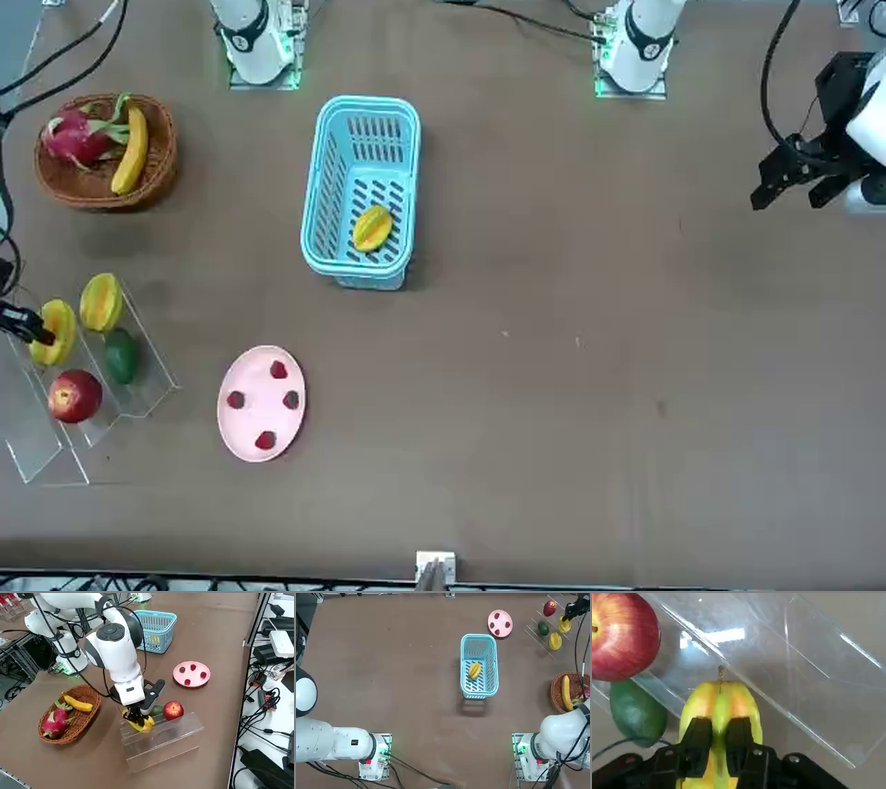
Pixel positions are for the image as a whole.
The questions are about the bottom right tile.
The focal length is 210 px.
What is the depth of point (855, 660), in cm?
30.7
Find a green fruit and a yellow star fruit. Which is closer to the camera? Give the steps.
Green fruit: at (638, 714), depth ≈ 22.6 cm
Yellow star fruit: at (721, 698), depth ≈ 14.8 cm
Depths: 14.8 < 22.6
Closer: yellow star fruit
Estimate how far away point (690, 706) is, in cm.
15.2
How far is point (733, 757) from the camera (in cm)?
11.1
